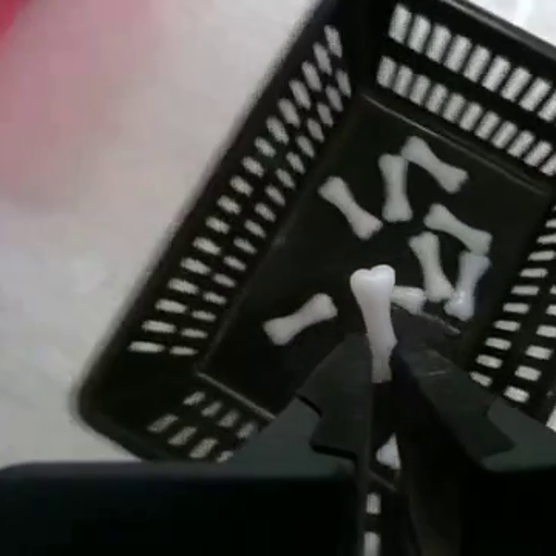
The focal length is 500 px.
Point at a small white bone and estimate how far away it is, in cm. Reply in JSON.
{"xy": [318, 309], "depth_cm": 18.2}
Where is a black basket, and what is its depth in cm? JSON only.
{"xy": [417, 68], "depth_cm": 17.1}
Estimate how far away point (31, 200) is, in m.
0.193
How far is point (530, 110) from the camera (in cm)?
16.3
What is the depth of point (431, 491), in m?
0.076
